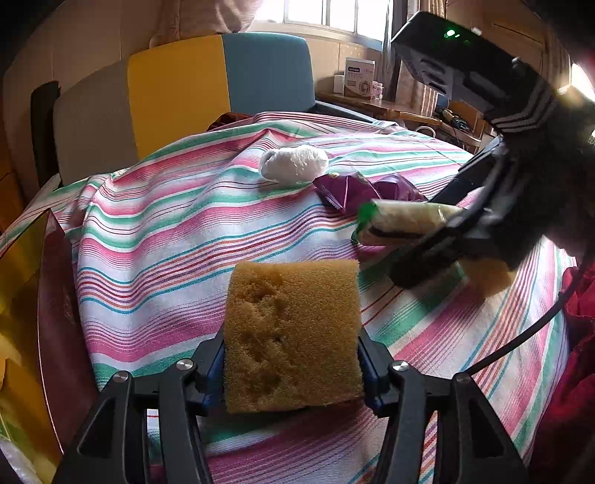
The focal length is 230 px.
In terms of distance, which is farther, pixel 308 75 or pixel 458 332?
pixel 308 75

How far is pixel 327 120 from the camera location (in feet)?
1.442

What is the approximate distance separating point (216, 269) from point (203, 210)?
71 millimetres

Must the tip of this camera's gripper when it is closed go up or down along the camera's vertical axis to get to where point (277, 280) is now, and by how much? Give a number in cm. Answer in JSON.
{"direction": "up", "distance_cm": 2.6}

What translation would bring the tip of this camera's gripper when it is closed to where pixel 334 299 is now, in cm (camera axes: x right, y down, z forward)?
(1.8, -1.8, -3.4)

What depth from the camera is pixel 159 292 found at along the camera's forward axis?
0.438ft

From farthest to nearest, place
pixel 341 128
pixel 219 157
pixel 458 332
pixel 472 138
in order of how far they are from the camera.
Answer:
pixel 472 138 → pixel 341 128 → pixel 219 157 → pixel 458 332

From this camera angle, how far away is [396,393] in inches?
2.54

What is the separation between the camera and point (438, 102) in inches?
49.11

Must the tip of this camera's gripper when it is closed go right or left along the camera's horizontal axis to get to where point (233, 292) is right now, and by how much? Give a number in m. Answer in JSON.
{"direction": "left", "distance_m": 0.027}

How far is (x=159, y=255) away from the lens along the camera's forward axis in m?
0.158

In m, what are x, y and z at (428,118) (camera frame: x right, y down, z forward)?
(0.691, -0.716, 0.850)

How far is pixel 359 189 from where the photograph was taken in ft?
0.668

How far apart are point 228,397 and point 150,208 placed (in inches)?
8.65

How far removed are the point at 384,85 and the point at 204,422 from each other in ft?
5.823

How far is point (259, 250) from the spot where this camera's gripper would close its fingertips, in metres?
0.062

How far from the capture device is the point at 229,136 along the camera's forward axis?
302 millimetres

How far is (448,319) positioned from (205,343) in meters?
0.150

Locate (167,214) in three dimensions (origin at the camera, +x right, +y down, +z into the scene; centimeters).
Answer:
(-12.5, -4.5, 20.0)

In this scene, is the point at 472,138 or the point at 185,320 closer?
the point at 185,320

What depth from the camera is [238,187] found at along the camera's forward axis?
0.750 feet

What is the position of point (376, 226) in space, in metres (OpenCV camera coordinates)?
(0.054, -0.021, 0.139)

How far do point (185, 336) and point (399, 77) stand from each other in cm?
174.2

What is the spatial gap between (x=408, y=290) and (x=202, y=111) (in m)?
0.869

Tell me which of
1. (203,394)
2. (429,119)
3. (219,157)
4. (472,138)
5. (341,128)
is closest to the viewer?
(203,394)

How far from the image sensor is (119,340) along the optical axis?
0.109 m

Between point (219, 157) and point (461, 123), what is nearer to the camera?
point (219, 157)
